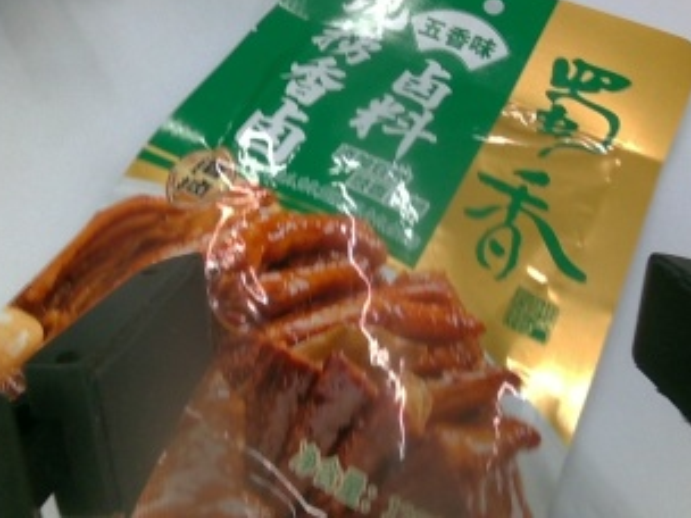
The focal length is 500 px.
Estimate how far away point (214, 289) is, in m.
0.144
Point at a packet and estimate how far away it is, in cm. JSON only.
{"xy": [403, 166], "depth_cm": 16.4}
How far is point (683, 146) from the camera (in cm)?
18.2
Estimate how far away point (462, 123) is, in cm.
17.5
